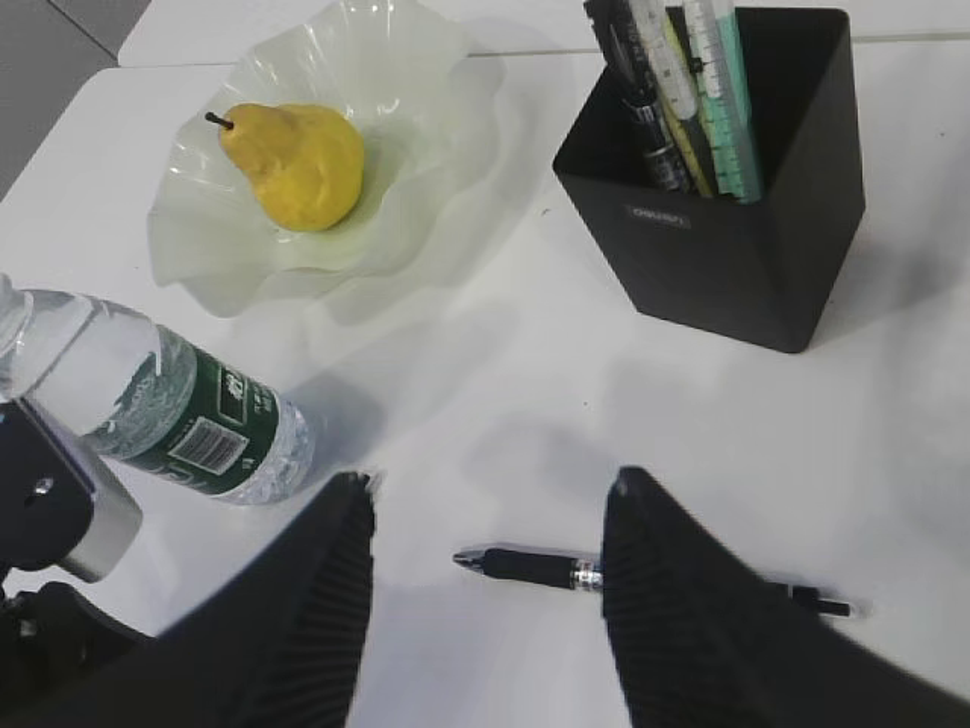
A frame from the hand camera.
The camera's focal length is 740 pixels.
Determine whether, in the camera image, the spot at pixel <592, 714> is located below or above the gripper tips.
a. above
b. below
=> b
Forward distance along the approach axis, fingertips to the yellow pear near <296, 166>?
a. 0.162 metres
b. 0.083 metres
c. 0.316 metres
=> c
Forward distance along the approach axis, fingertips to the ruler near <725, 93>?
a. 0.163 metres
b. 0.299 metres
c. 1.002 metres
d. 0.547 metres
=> a
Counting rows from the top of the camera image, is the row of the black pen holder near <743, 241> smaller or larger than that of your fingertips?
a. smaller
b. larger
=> a
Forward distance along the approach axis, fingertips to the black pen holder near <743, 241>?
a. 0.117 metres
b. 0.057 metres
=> a
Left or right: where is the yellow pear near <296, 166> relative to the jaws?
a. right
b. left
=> b
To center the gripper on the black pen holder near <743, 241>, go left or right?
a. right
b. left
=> a
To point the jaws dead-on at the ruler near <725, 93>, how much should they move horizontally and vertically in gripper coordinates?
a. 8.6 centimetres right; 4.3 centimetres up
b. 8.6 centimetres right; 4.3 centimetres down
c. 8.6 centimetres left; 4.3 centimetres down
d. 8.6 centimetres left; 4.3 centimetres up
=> a
